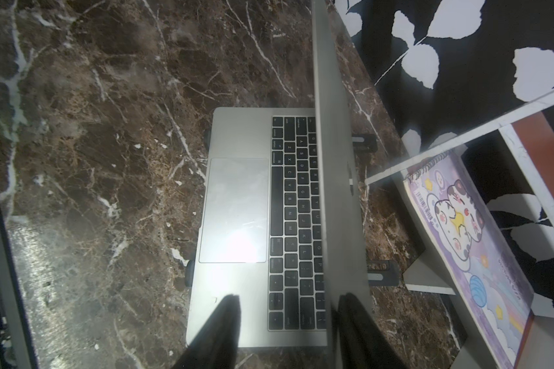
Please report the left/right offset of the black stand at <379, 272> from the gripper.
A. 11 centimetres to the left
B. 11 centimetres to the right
B. 11 centimetres to the right
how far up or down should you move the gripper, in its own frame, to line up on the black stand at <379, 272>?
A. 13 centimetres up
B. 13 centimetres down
B. 13 centimetres down
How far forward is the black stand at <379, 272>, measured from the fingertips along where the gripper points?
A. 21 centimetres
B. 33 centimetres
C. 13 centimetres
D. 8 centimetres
C. 13 centimetres
